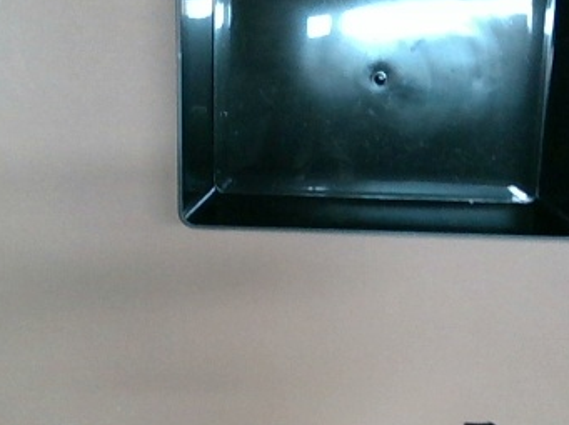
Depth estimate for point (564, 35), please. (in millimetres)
539 millimetres

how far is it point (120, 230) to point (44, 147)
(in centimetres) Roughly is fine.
11 centimetres

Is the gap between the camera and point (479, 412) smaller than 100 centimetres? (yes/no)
Yes

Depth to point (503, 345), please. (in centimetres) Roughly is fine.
62 centimetres

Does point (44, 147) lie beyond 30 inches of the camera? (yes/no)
No

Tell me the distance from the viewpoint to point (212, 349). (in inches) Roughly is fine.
25 inches

